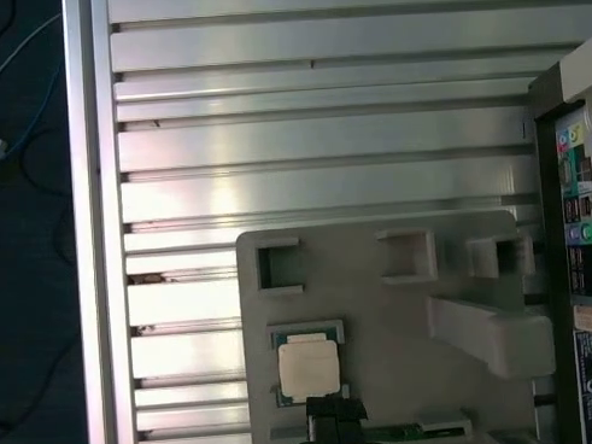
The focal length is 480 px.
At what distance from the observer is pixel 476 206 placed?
0.372m

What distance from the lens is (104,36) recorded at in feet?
1.240

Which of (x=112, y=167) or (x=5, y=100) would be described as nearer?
(x=112, y=167)

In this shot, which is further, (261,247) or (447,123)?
(447,123)

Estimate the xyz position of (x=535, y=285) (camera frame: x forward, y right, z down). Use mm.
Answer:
(367, 188, 50)

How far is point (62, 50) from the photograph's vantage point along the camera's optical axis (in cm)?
121.9

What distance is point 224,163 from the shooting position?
0.374 meters

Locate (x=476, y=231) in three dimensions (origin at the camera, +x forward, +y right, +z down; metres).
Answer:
(0.365, 0.140, 0.007)

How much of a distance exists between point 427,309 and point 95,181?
27.4 centimetres

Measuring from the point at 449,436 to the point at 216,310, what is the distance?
7.57 inches

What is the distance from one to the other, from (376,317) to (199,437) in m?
0.163

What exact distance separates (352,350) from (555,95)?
0.233 meters

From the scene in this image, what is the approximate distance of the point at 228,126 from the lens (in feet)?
1.231

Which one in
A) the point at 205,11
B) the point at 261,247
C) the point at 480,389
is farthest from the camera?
the point at 205,11

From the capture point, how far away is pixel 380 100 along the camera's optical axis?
37.8cm

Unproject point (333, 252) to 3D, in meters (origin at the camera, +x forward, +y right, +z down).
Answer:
(0.362, 0.029, 0.024)

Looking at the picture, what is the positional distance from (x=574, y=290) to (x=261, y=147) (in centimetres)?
25.8

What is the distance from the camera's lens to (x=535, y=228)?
0.371 meters

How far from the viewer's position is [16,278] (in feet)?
3.853

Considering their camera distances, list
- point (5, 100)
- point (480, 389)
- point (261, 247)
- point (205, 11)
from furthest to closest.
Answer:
point (5, 100), point (205, 11), point (480, 389), point (261, 247)

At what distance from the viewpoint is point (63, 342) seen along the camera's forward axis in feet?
3.826

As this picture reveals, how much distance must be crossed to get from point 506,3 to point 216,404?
1.288 feet

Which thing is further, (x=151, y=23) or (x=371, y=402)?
(x=151, y=23)
